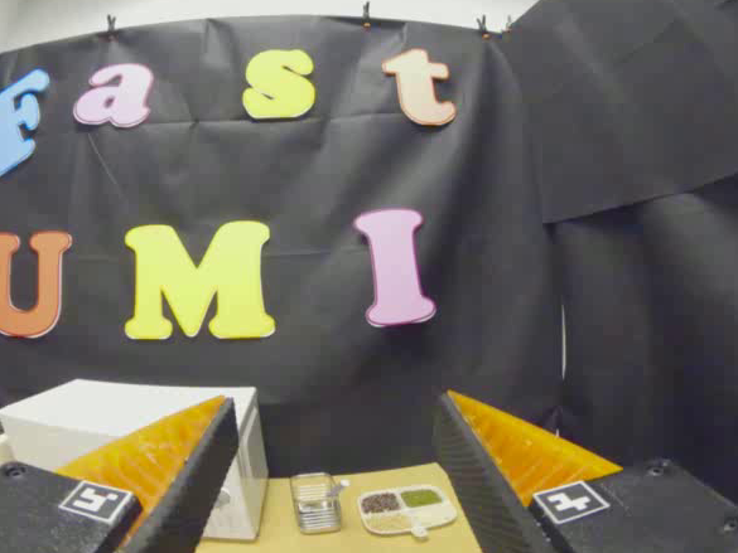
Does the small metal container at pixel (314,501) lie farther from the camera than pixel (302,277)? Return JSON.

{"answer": false}

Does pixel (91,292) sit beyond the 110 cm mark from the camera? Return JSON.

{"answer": false}

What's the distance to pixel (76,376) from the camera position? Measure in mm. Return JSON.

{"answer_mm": 746}

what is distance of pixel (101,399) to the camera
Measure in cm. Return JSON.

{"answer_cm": 62.3}

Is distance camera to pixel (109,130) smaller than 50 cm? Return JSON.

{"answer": false}

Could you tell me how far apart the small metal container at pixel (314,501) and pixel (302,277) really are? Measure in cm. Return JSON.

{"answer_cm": 53.9}

